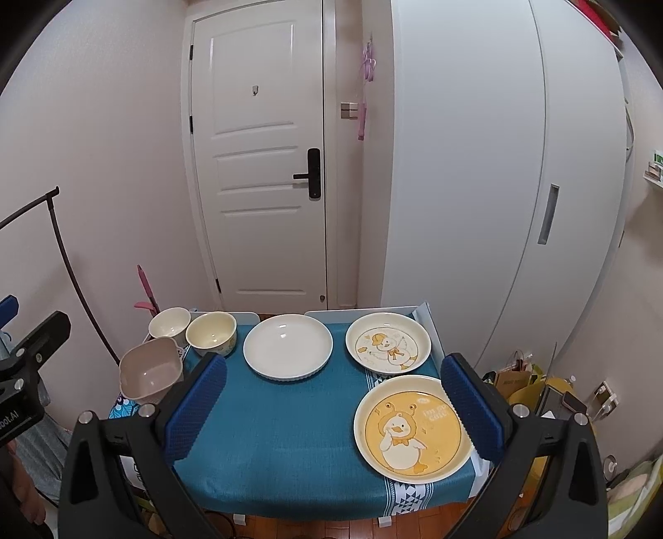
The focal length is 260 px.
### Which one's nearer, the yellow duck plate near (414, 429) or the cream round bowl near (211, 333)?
the yellow duck plate

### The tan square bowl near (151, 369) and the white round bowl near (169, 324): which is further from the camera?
the white round bowl

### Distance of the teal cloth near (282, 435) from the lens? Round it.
13in

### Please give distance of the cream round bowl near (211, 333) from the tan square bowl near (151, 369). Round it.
7in

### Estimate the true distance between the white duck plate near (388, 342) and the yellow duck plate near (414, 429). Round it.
8in

